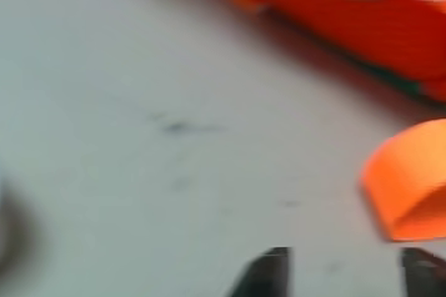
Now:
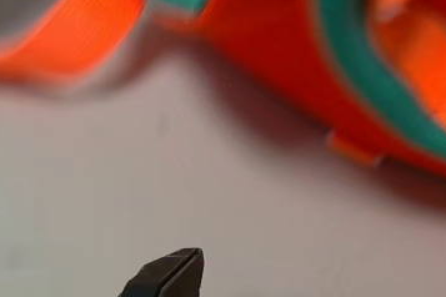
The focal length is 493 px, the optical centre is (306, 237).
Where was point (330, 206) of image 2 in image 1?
[204, 38]
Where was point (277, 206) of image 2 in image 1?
[146, 25]
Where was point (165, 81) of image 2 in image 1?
out of view
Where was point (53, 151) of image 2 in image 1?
out of view
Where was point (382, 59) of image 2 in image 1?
out of view
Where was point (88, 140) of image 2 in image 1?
out of view
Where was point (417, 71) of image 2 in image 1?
out of view
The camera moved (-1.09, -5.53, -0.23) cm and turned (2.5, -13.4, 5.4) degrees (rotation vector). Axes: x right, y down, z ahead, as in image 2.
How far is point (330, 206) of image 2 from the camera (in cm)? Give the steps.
Same point in image 1: (204, 38)
Lens distortion: small
Corrected for the turn = (204, 38) rotated by (-2.5, 13.4, -5.4) degrees = (305, 72)
Parallax in y = 72 − 206 = -134 px
Pixels from centre = 72 − 237 = -165 px
Depth = (focal length × move down − pixels from centre × move ahead) ÷ parallax = (493 × (-5.53) − (-165) × (-0.23)) ÷ (-134) = (-2726.29 − 37.95) ÷ (-134) = -2764.24 ÷ (-134) = 20.6 cm
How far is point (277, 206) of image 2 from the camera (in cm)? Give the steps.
Same point in image 1: (146, 25)
Lens distortion: small
Corrected for the turn = (146, 25) rotated by (-2.5, 13.4, -5.4) degrees = (251, 69)
Parallax in y = 69 − 206 = -137 px
Pixels from centre = 69 − 237 = -168 px
Depth = (focal length × move down − pixels from centre × move ahead) ÷ parallax = (493 × (-5.53) − (-168) × (-0.23)) ÷ (-137) = (-2726.29 − 38.64) ÷ (-137) = -2764.93 ÷ (-137) = 20.2 cm
